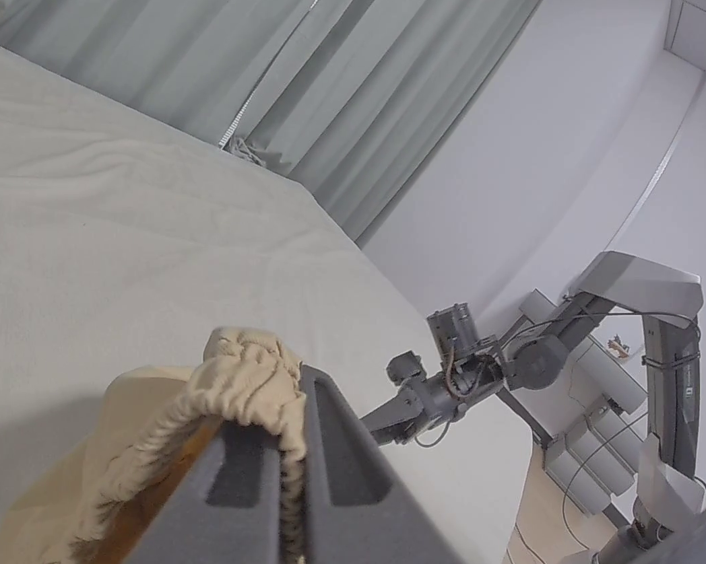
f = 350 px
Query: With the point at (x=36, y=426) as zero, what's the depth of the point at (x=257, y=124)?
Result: It's 110.3 centimetres farther away.
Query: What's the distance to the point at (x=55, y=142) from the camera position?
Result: Estimated at 46.8 centimetres.
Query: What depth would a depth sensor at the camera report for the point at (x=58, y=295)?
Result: The depth is 31.6 centimetres.
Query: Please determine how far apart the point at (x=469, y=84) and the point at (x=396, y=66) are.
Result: The distance is about 71.3 centimetres.
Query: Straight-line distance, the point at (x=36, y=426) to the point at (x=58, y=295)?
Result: That's roughly 16.2 centimetres.
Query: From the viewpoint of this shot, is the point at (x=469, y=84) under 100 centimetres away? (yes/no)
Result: no
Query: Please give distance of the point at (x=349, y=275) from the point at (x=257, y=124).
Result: They're about 76.5 centimetres apart.
